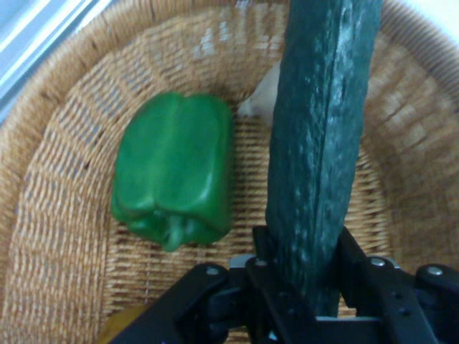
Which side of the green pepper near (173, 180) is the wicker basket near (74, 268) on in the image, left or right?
left
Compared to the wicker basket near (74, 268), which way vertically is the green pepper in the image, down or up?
up
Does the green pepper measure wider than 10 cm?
no
